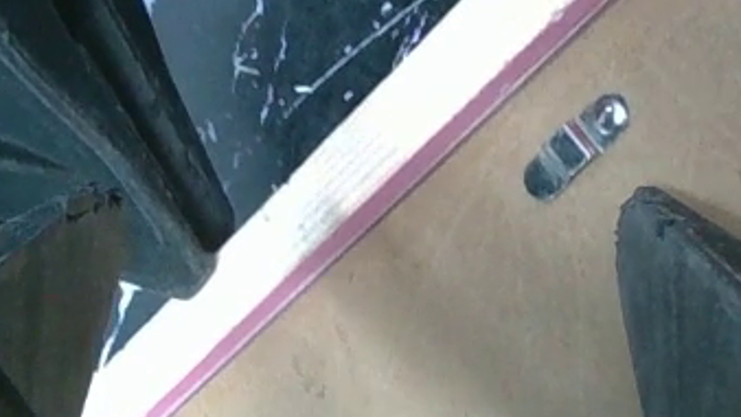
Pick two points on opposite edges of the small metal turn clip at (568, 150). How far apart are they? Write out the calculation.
Actual size ~ 2.3 cm
Endpoints: (528, 191), (623, 96)
Size in the image = sqrt((623 - 528)**2 + (191 - 96)**2) = 134 px
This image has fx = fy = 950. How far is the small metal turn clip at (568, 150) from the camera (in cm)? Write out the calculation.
Distance from the camera = focal length * actual size / size in the image = 950 * 2.3 / 134 = 16.3 cm
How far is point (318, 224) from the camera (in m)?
0.189
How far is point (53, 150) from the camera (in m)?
0.172
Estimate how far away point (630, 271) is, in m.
0.140
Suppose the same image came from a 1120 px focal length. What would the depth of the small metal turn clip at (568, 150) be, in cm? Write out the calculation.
Distance from the camera = focal length * actual size / size in the image = 1120 * 2.3 / 134 = 19.2 cm
